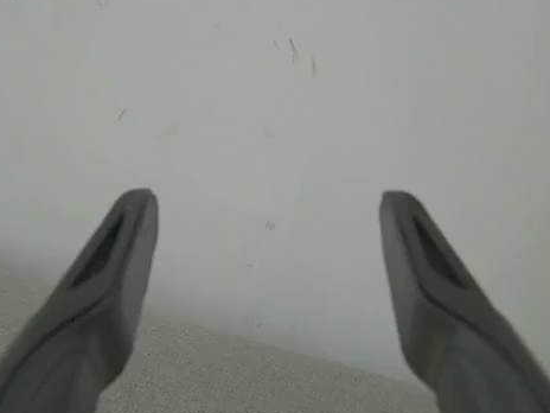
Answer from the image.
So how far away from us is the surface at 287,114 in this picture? 18.8in
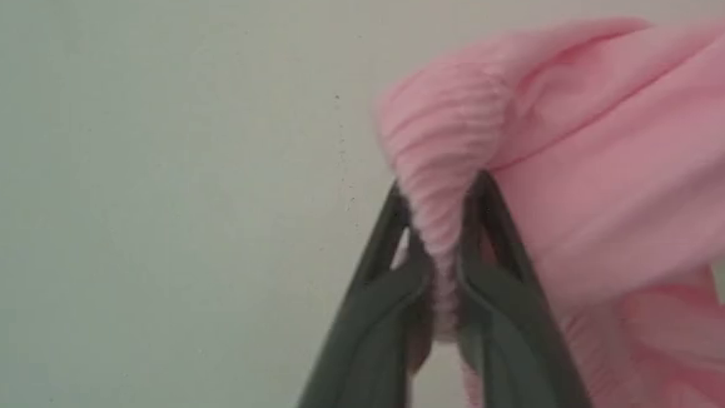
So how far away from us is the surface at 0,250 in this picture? 8.4in
